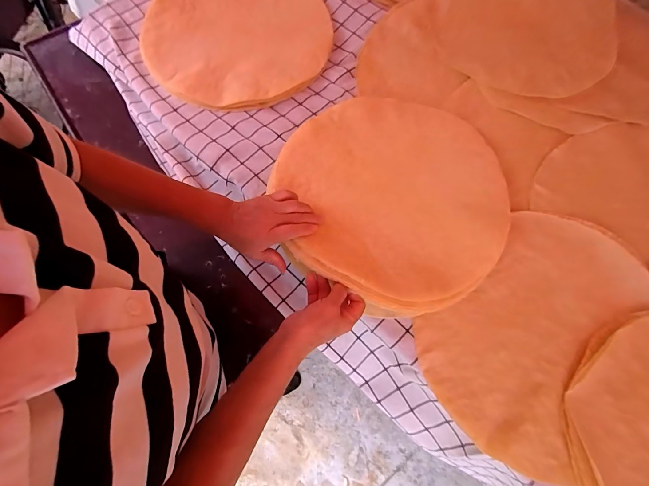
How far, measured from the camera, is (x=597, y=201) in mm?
502

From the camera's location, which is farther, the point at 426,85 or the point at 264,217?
the point at 426,85

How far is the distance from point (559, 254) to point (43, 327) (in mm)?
585

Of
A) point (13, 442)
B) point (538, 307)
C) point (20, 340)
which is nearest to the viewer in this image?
point (13, 442)

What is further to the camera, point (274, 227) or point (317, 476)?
point (317, 476)

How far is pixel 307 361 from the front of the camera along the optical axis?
1.144 meters

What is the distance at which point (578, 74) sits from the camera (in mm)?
554

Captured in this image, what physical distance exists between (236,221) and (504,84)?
0.516m

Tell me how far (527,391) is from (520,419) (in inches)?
1.45

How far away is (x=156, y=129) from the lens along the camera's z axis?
22.74 inches

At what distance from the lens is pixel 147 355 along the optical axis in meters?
0.206

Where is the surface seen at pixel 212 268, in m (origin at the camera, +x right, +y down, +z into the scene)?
(-0.185, 0.041, 0.518)

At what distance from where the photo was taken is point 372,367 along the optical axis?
0.517 meters

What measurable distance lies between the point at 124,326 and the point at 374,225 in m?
0.360

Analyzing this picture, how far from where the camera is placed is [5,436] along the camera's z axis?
0.119 meters

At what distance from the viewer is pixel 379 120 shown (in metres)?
0.540

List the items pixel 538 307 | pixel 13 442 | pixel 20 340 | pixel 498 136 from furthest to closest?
pixel 498 136, pixel 538 307, pixel 20 340, pixel 13 442

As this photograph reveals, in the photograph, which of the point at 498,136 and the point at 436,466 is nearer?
the point at 498,136

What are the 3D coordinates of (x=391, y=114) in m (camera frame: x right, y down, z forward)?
(0.117, -0.224, 0.546)

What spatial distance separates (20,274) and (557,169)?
2.171 feet

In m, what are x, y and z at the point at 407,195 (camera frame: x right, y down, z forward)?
(0.133, -0.075, 0.501)

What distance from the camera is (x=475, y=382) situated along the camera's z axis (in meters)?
0.424

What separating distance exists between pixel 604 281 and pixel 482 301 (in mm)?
179
